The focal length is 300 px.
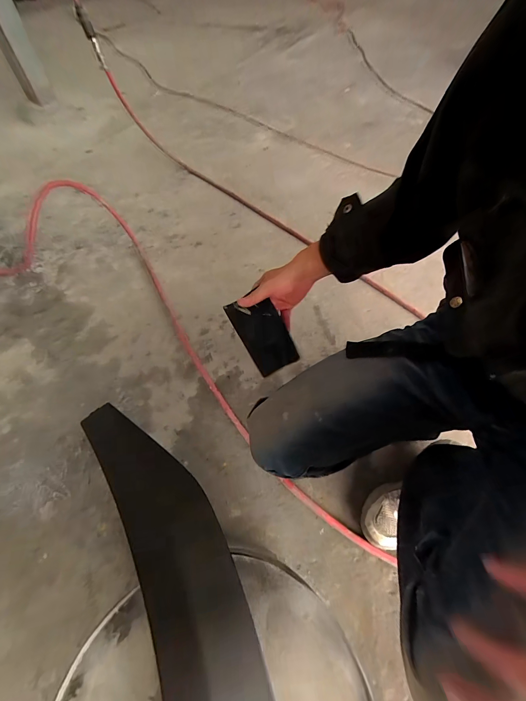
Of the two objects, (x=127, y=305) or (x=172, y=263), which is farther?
(x=172, y=263)

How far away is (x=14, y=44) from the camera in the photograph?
1112 mm

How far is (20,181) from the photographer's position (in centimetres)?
104.5

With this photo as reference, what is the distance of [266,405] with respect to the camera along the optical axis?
46.9 cm

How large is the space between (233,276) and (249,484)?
1.946 feet

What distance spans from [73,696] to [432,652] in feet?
0.956

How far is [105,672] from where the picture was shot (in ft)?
0.821

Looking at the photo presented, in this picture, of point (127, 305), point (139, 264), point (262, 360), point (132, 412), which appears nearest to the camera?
point (262, 360)

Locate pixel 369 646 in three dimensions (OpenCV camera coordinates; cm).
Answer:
(18.4, 51.1, 51.1)

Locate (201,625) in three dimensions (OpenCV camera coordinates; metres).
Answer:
(-0.050, 0.223, 0.240)

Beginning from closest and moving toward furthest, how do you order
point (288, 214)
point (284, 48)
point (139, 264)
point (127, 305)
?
point (127, 305), point (139, 264), point (288, 214), point (284, 48)

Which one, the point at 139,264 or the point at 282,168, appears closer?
the point at 139,264

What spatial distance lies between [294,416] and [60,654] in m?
0.548

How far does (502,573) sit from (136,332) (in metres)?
0.809

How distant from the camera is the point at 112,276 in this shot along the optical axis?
892mm

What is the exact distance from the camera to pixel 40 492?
60.2cm

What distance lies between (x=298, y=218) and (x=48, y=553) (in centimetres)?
113.4

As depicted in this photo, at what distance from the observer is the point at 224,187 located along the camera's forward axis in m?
1.127

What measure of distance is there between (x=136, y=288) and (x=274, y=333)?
554 millimetres

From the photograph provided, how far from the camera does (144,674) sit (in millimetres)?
250

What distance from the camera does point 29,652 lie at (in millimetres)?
484

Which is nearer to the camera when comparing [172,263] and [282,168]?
[172,263]

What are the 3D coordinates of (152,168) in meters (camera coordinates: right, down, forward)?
(-0.422, -0.695, 1.130)
